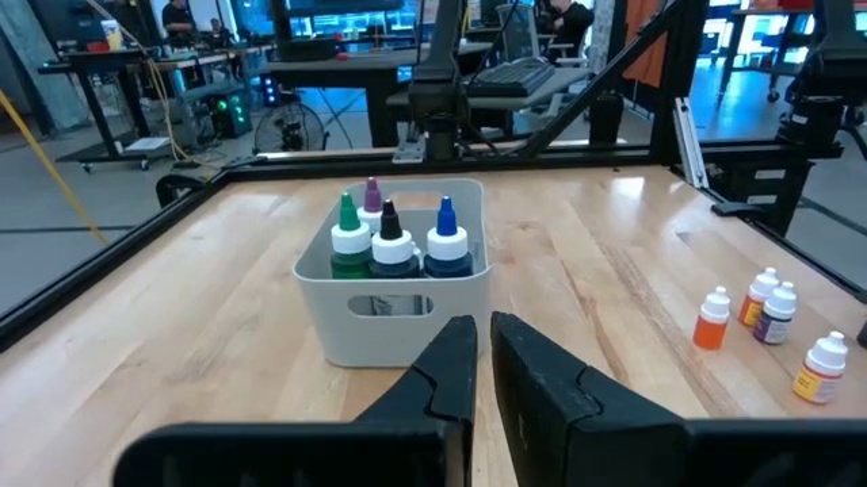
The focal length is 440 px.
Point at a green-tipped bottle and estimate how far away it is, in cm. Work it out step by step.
Location: (350, 232)
Endpoints: (332, 236), (370, 236)
Size in pixels = 370 − 332 = 38 px
Actual size ≈ 2.6 cm
Distance from the camera = focal length × actual size / size in pixels = 440 × 2.6 / 38 = 30.1 cm
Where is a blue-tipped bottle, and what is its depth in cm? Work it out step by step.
Location: (450, 257)
Endpoints: (427, 237), (466, 237)
Size in pixels = 466 − 427 = 39 px
Actual size ≈ 2.6 cm
Distance from the camera = focal length × actual size / size in pixels = 440 × 2.6 / 39 = 29.3 cm
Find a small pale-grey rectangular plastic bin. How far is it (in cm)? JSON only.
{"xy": [366, 340], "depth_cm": 30.6}
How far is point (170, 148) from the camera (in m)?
4.045
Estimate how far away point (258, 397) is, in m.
0.310
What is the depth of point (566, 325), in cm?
36.3
